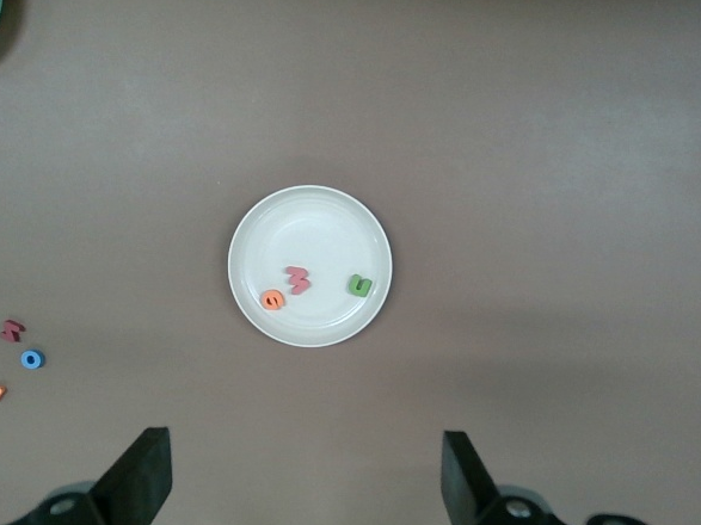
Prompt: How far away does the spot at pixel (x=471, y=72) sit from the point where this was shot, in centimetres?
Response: 55.5 centimetres.

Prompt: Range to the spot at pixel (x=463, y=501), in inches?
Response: 4.7 inches.

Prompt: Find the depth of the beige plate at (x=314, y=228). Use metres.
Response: 0.571 metres.

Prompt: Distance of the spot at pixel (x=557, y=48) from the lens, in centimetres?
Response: 55.4 centimetres.

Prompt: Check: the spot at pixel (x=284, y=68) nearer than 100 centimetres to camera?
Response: Yes.

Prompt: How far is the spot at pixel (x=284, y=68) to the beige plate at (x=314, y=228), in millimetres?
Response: 192 millimetres.

